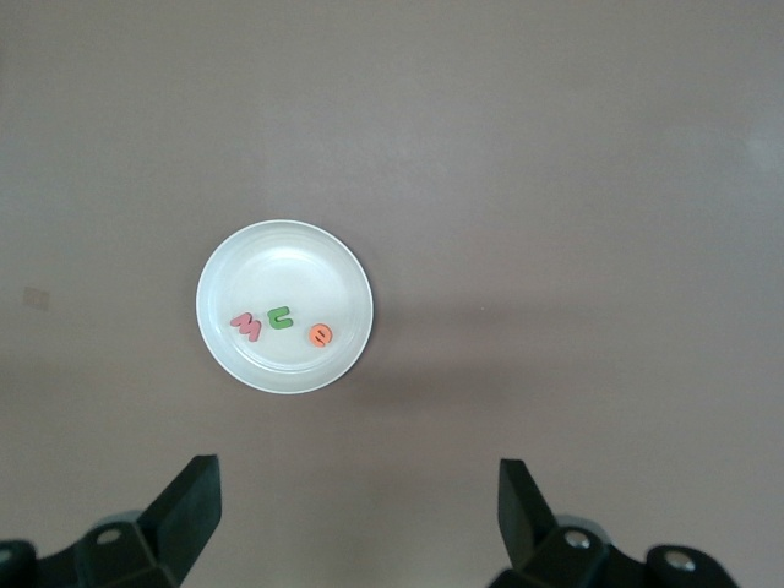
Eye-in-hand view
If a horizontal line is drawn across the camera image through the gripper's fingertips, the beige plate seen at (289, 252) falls above it.
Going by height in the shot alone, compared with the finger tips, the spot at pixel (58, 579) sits lower.
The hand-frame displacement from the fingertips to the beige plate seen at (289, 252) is 10.6 centimetres to the left, 6.4 centimetres up and 38.9 centimetres forward.
